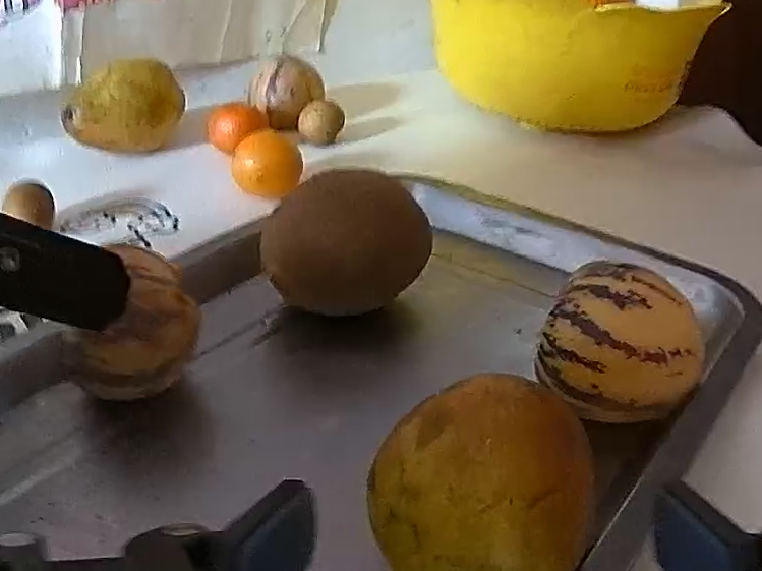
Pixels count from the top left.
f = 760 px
(1) Locate the brown round fruit near [346, 240] first; is the metal tray near [69, 477] on its left or right side in the image?
Solution: left
(2) Which way, closer to the camera or farther from it, must the yellow bowl near [563, 50] be carried to arrive at the brown round fruit near [346, 240]?
Solution: closer
(3) camera frame: the location of the metal tray near [69, 477] relative to the yellow bowl near [563, 50], as left/right, up/down, forward/back distances?
Solution: 6.7 in to the left, then 8.0 in down, then 8.9 in back
(4) Compared with 5.6 in, is the brown round fruit near [346, 240] wider? (yes/no)
Solution: no
(5) The metal tray near [69, 477] stays put; if you carried the yellow-green fruit near [481, 495] there, would you move it right or left across the image?
Solution: left
(6) Against the brown round fruit near [346, 240], is the yellow bowl near [563, 50] down or up in the picture?
Solution: up
(7) Compared with the yellow bowl near [563, 50], is the yellow-green fruit near [481, 495] farther from the camera or closer to it?
Solution: closer
(8) To get to the yellow-green fruit near [481, 495], what vertical direction in the photo does the yellow bowl near [563, 50] need to move in?
Solution: down
